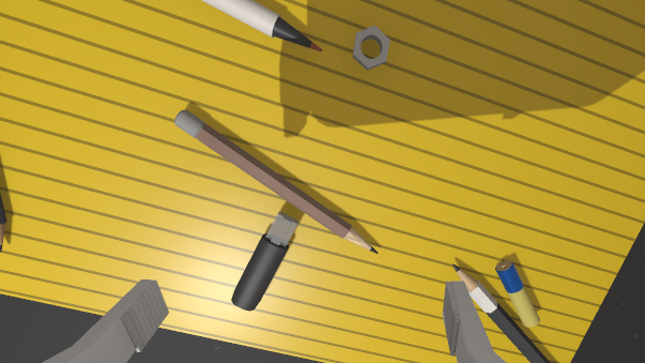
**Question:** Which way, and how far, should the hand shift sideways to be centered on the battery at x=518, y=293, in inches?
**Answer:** It comes to 4 inches right.

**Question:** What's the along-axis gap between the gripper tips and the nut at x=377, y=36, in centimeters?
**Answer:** Close to 11 centimeters.

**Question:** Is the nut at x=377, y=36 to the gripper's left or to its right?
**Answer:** Right, judging by the image.

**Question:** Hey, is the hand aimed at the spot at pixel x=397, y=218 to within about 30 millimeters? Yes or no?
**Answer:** no

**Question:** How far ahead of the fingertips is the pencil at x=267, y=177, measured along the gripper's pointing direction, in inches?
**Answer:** About 3 inches.

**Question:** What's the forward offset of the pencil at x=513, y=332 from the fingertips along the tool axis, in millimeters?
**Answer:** Still 78 millimeters.

